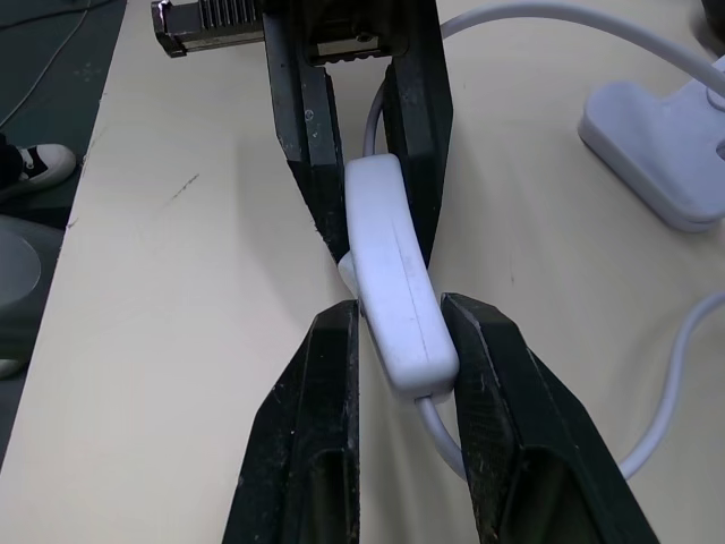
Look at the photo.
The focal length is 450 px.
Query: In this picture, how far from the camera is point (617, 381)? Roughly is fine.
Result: About 6 in.
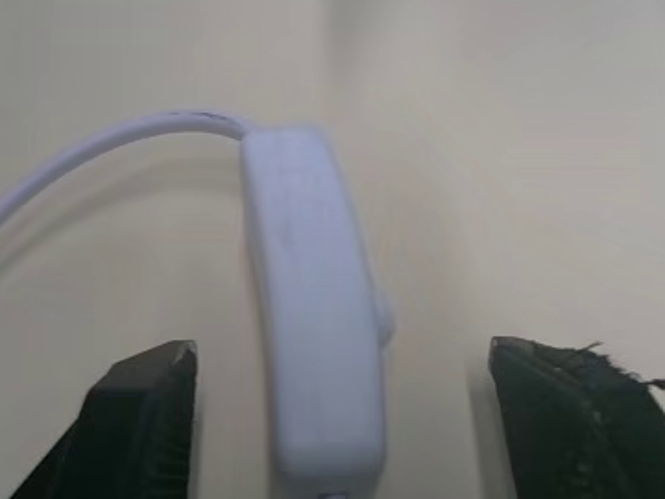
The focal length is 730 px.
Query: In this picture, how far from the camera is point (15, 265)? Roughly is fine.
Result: About 5 in.
